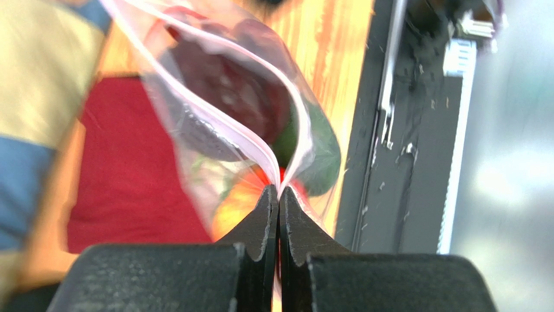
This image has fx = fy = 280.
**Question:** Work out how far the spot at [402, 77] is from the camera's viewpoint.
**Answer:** about 43.3 centimeters

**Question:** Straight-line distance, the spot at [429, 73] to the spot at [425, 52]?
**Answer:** about 3.4 centimeters

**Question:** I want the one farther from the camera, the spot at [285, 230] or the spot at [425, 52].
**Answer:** the spot at [425, 52]

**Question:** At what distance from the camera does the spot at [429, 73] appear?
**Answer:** about 42.8 centimeters

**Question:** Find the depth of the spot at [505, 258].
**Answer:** about 40.5 centimeters

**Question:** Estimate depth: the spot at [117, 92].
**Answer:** about 41.3 centimeters

